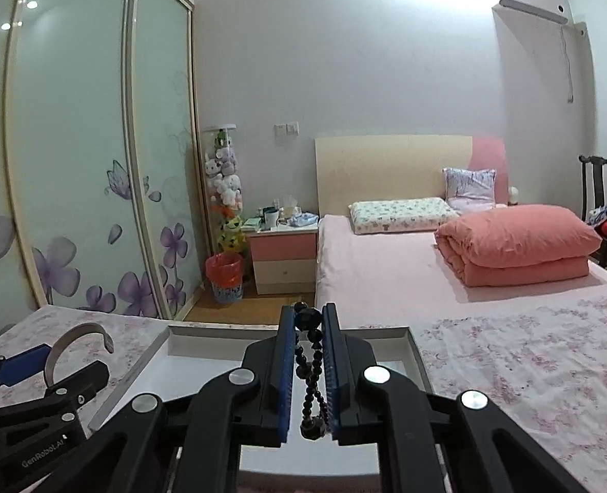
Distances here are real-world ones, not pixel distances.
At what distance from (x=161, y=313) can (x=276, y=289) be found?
31.62 inches

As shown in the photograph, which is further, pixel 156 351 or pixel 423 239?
pixel 423 239

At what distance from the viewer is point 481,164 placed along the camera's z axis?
6.756 ft

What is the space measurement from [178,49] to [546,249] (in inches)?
97.73

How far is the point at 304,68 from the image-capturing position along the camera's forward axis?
2.039 metres

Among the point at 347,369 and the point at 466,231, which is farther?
the point at 466,231

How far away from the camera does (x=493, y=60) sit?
186.6cm

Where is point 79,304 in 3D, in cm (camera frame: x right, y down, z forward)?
(-91.1, 24.4, 104.1)

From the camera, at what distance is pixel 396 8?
5.992 ft

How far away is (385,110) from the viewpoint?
2085mm

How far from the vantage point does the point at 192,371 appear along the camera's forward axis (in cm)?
36.5

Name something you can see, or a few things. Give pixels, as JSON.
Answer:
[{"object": "black bead bracelet", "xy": [311, 385]}]

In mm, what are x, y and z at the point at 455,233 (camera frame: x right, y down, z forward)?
(671, -53, 1289)

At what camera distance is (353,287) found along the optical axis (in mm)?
1252

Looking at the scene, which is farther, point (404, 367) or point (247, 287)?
point (247, 287)

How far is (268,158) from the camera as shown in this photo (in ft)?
7.395

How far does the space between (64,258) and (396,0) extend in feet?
8.739

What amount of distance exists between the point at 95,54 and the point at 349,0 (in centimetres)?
182.7
